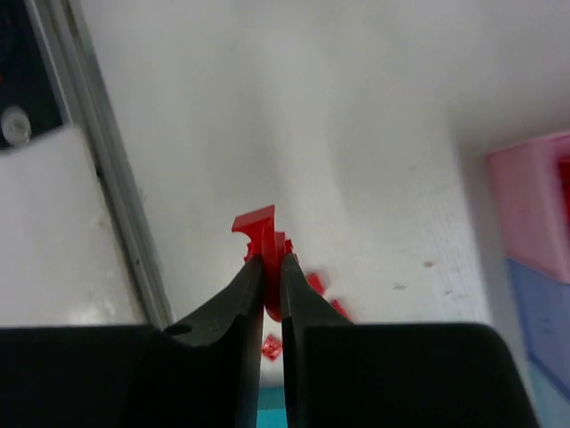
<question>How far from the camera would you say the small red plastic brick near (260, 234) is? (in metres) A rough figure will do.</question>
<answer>0.15 metres</answer>
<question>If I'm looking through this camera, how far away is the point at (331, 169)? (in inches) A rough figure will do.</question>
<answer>10 inches</answer>
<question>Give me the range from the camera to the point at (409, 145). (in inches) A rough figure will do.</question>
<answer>10 inches</answer>
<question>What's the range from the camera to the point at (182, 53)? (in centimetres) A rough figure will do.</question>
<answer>27 centimetres</answer>
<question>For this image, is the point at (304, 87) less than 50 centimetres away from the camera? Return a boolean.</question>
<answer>true</answer>
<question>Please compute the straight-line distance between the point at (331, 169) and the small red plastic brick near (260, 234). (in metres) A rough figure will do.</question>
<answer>0.12 metres</answer>
